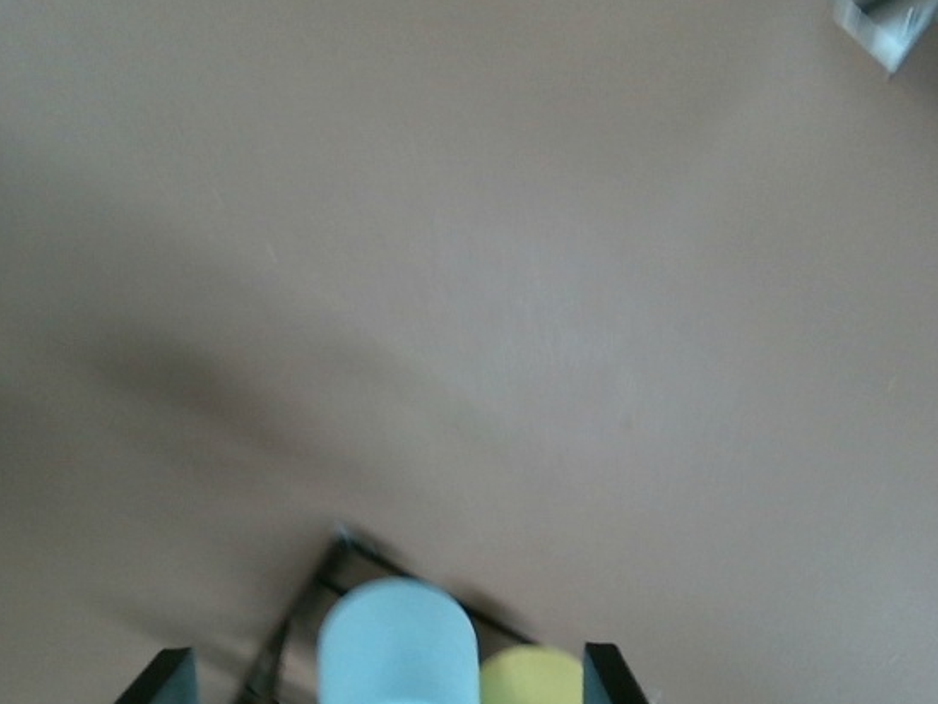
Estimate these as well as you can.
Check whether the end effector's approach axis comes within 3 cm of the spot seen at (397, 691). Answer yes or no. no
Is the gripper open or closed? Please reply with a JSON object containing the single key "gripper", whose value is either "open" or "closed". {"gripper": "open"}
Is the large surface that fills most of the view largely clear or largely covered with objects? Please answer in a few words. Largely clear.
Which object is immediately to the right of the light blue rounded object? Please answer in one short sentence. A yellow rounded object is immediately to the right of the light blue one.
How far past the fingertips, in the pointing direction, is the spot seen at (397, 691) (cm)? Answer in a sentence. The along-axis distance from the fingertips to the spot seen at (397, 691) works out to 7.7 cm.
